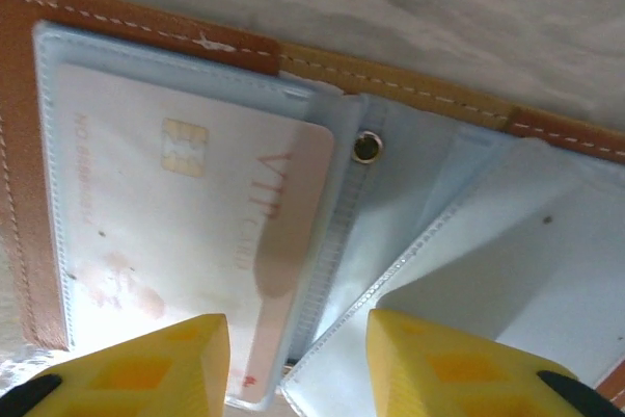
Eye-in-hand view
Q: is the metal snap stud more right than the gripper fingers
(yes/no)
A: yes
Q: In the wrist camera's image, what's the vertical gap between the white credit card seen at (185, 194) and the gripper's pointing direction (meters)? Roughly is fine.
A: 0.03 up
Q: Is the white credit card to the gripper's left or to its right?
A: left
